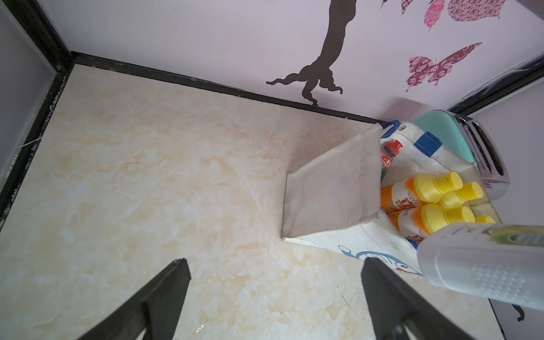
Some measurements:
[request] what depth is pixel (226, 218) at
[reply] 39.1 centimetres.
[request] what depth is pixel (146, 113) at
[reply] 40.9 centimetres.
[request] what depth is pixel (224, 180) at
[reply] 41.7 centimetres.
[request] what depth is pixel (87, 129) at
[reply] 35.9 centimetres.
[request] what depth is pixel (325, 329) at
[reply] 38.3 centimetres.
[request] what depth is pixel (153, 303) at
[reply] 7.5 centimetres.
